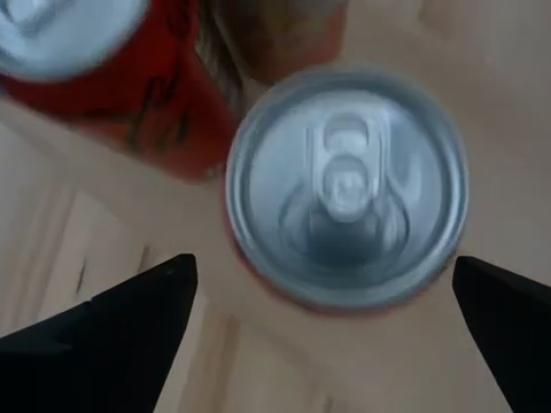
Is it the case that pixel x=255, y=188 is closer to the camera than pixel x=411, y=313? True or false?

True

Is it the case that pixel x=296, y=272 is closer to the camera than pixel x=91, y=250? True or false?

True

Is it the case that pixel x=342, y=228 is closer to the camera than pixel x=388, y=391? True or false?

True

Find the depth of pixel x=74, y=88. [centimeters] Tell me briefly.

I'd estimate 10.2 centimeters.

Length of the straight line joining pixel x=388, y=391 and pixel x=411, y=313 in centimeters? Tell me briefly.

Looks like 4.5 centimeters.

